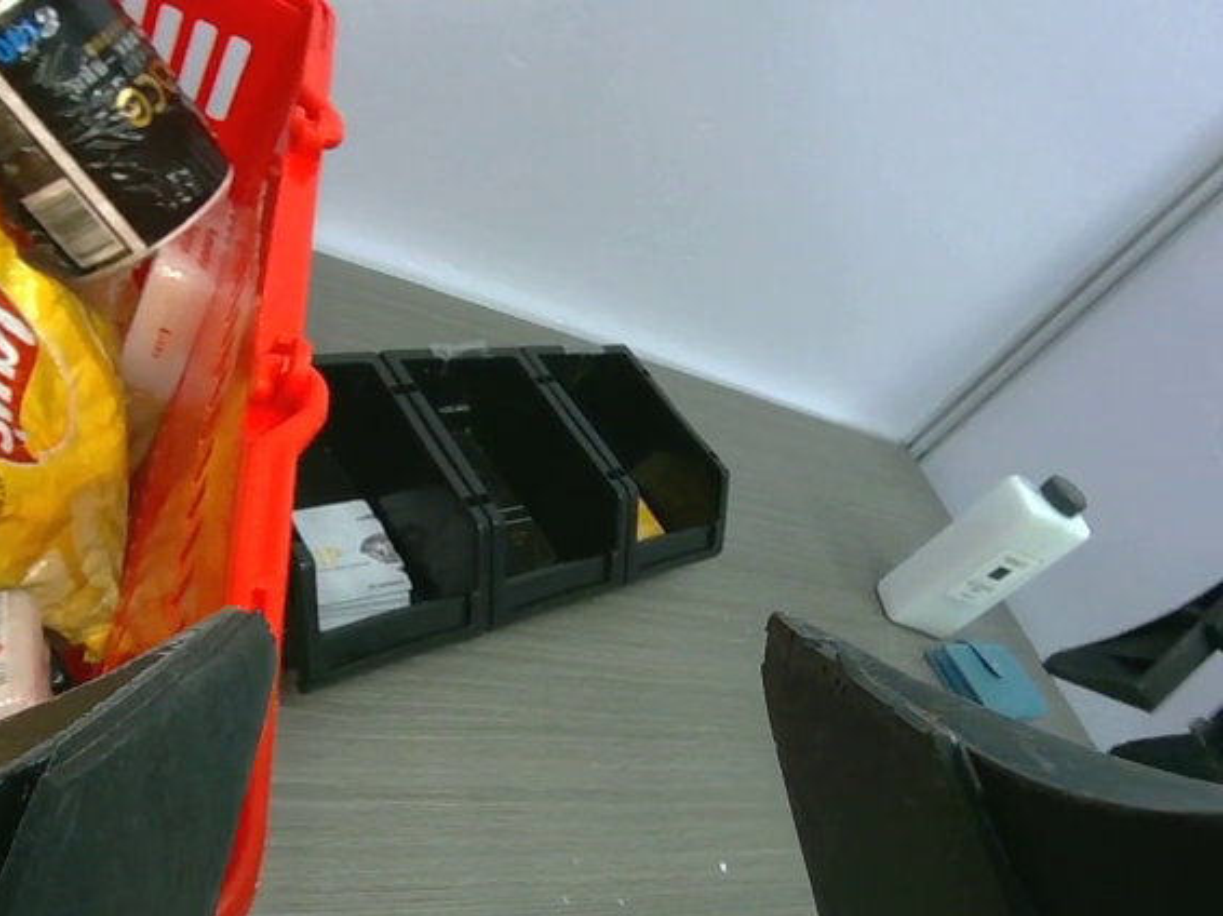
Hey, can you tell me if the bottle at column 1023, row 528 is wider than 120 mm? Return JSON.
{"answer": false}
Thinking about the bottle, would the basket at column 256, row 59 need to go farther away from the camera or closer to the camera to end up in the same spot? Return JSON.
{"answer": "farther"}
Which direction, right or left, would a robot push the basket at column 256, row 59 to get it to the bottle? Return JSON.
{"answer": "right"}
